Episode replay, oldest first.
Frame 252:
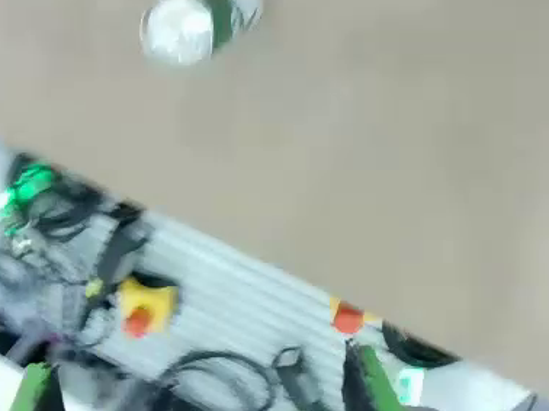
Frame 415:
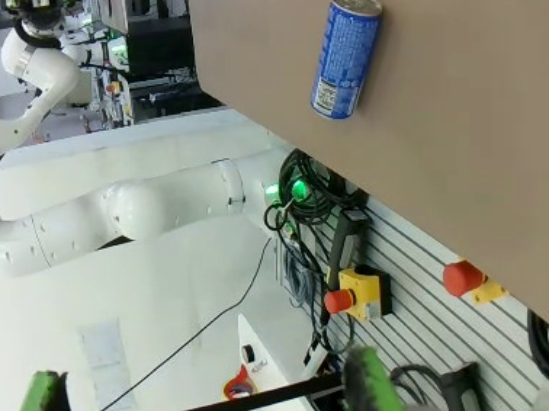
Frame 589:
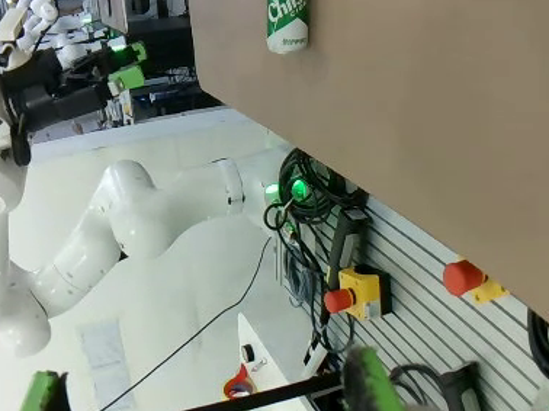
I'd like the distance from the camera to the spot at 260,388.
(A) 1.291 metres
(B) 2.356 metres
A
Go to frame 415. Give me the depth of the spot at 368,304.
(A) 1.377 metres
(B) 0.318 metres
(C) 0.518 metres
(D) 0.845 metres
D
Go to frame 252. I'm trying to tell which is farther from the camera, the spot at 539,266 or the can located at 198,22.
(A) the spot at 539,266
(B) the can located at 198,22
A
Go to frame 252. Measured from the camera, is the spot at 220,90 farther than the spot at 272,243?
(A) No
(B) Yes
A
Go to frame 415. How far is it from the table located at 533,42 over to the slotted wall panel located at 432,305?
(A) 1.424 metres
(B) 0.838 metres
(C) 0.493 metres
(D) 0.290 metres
C
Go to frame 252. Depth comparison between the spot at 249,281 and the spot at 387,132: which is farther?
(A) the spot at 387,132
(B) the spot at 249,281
B
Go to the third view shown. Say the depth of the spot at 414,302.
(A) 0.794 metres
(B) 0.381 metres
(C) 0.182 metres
A
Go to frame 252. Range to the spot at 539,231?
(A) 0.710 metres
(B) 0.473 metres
B
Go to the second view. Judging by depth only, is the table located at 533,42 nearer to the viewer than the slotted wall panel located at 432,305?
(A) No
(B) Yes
B
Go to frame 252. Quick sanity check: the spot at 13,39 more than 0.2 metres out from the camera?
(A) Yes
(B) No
A
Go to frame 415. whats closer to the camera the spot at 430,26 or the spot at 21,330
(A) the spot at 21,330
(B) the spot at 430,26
B
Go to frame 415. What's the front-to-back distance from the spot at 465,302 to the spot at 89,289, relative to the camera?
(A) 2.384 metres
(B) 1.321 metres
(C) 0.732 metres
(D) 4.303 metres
B
